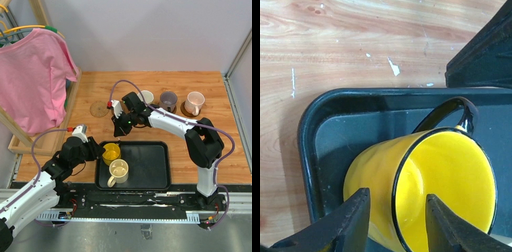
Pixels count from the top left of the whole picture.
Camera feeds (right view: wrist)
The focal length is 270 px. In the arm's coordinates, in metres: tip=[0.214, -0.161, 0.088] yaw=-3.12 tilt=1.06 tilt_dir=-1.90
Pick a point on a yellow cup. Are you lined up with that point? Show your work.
Yellow cup: at (441, 182)
Spot straight below the gripper: (396, 196)
Offset right in the picture ~ 0.070 m
Offset up in the picture ~ 0.009 m
Picture right, in the arm's axes = (cos(yaw), sin(yaw)) = (cos(-3.12), sin(-3.12)) = (-1.000, -0.022)
Picture up, in the arm's axes = (-sin(yaw), cos(yaw)) = (0.022, -1.000)
Move = offset right * picture right + offset up * picture up = 0.070 * (-1.000, -0.022) + 0.009 * (0.022, -1.000) = (-0.070, -0.011) m
New position = tip + move = (0.214, -0.161) + (-0.070, -0.011) = (0.144, -0.172) m
Distance to move = sqrt((-0.070)**2 + (-0.011)**2) = 0.071 m
Lined up (within 0.02 m)? 0.071 >= 0.02, so no
